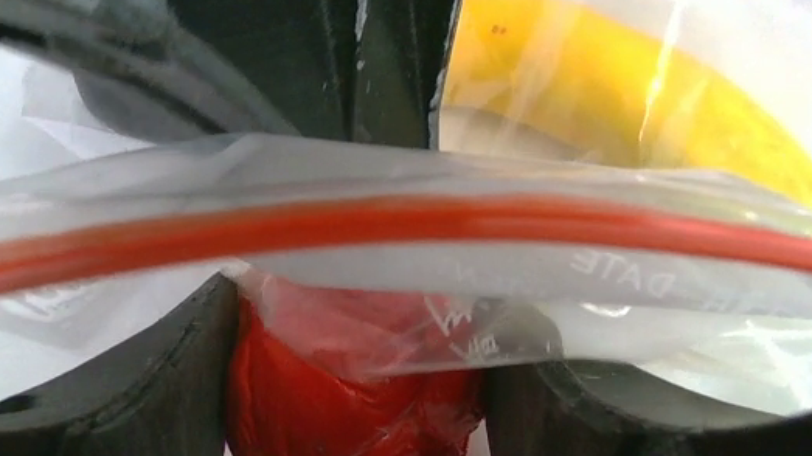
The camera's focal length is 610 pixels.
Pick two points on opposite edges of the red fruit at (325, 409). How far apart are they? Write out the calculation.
True span ≈ 4.8 cm
Edges: (228, 399), (475, 426)
Apparent span = √((475 - 228)² + (426 - 399)²) = 248 px
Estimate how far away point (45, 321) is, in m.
0.206
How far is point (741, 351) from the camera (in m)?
0.133
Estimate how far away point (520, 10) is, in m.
0.189
